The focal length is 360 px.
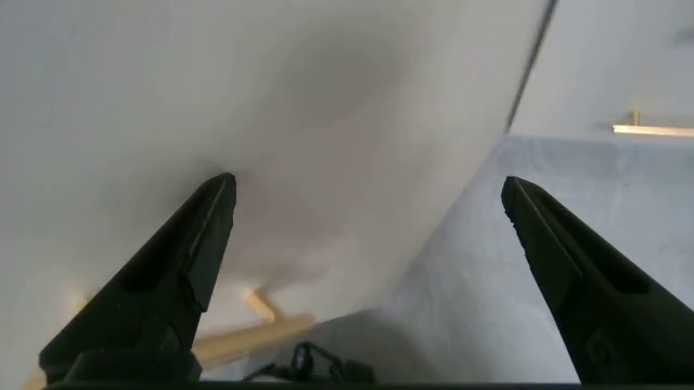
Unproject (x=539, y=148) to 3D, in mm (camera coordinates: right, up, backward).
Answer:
(407, 93, -734)

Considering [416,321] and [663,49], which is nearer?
[663,49]

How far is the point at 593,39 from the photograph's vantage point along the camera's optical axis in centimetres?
38.6

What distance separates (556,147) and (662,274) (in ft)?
0.96

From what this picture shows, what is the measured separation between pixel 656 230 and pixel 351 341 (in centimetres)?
61.8

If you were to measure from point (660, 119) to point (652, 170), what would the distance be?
0.662 feet

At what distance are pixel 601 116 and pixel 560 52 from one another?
7.52 inches

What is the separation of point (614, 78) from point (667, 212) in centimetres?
37.2

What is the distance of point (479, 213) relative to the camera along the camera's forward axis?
29.00 inches

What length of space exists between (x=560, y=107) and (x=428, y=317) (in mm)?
447

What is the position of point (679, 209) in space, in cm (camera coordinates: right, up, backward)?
(61.5, -2.9, -64.2)

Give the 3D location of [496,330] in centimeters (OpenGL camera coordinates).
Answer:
(28.8, -26.1, -66.8)

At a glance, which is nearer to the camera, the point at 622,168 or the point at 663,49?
the point at 663,49

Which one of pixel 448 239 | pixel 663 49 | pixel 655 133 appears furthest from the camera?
pixel 448 239

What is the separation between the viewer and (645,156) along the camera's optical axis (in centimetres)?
67.5

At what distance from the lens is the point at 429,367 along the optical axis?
683 millimetres

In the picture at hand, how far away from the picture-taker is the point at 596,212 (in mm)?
677

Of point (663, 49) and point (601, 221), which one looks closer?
point (663, 49)

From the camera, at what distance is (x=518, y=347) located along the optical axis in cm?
65.3

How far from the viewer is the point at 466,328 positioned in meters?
0.68

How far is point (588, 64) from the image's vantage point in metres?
0.43

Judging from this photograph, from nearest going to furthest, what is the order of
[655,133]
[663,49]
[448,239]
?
1. [663,49]
2. [655,133]
3. [448,239]

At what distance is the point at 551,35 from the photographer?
39.2 cm
